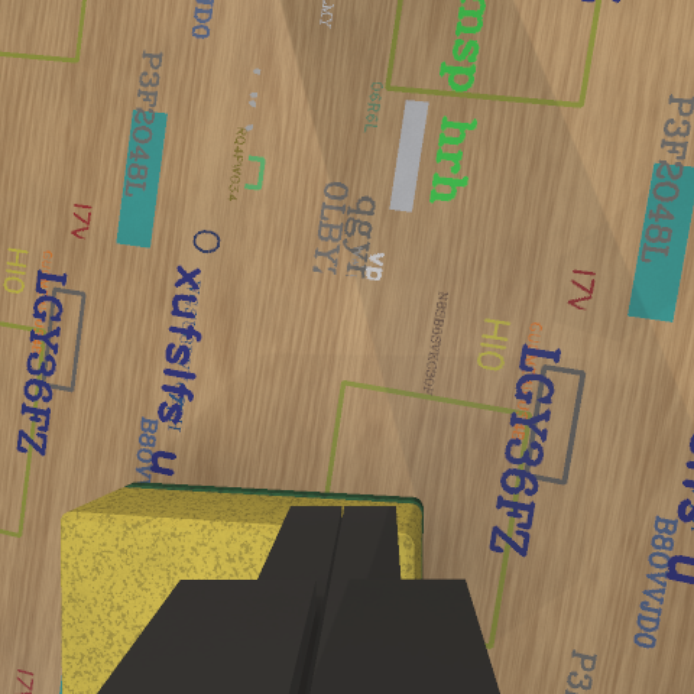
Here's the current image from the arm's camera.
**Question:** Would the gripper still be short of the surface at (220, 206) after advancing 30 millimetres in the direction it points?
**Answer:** Yes

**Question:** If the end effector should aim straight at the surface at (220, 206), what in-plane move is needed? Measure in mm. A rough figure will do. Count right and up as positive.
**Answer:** (-49, 99)

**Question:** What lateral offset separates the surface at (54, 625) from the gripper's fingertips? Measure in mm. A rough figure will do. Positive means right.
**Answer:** -120

